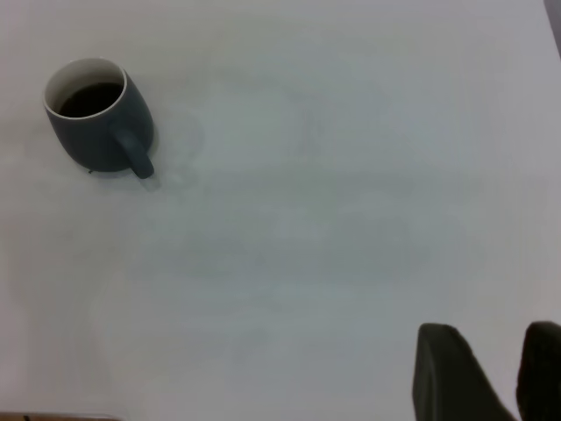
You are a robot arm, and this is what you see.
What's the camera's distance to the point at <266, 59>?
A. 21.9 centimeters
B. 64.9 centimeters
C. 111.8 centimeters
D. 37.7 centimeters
B. 64.9 centimeters
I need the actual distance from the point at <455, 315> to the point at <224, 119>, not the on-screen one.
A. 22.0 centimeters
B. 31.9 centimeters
B. 31.9 centimeters
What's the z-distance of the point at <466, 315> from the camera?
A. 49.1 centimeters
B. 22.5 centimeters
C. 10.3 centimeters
A. 49.1 centimeters
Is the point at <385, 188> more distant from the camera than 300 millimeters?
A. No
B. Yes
B. Yes
